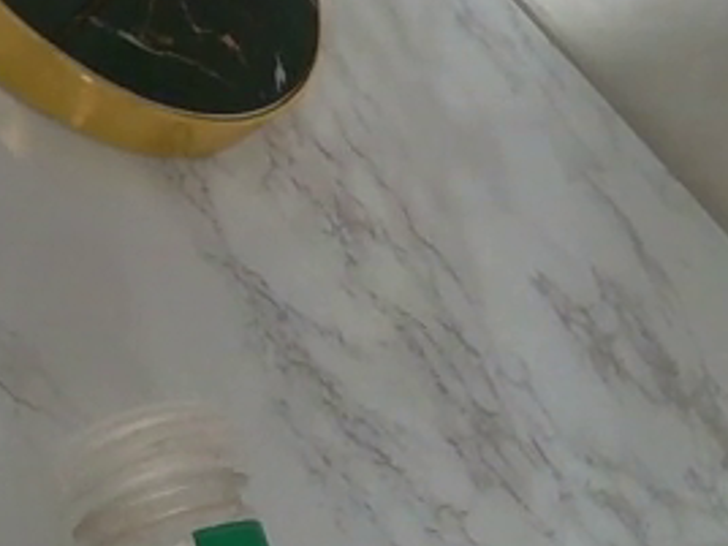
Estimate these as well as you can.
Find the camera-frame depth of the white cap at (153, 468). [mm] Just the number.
224
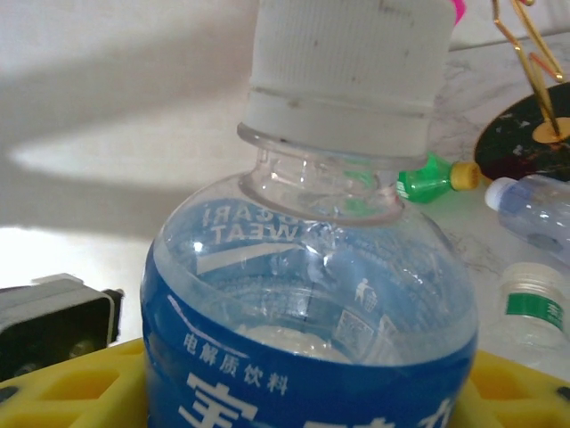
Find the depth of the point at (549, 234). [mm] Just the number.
270
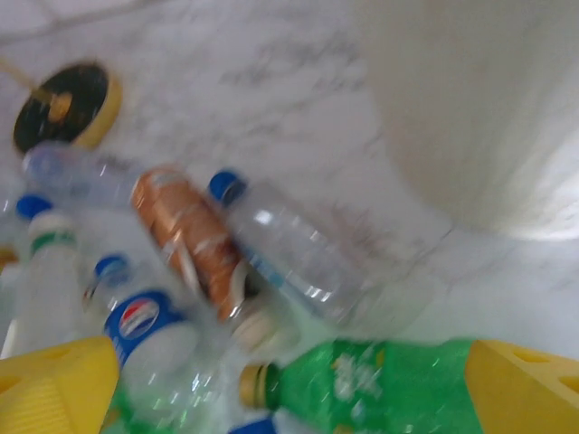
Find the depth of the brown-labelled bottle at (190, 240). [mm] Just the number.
264
